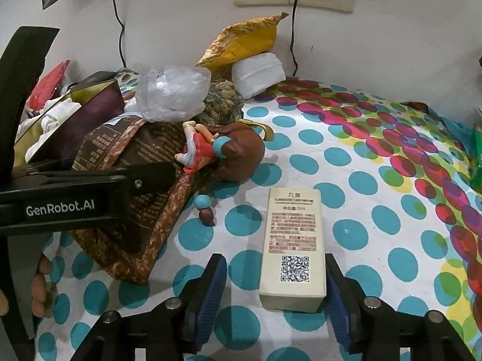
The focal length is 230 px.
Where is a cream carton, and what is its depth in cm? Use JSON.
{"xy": [293, 247], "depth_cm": 10.3}
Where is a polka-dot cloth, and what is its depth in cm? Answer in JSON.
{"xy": [364, 181], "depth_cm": 16.9}
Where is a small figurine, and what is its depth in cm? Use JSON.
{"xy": [199, 148], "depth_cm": 12.7}
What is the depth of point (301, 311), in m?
0.107
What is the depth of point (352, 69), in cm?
26.6
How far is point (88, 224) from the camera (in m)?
0.079
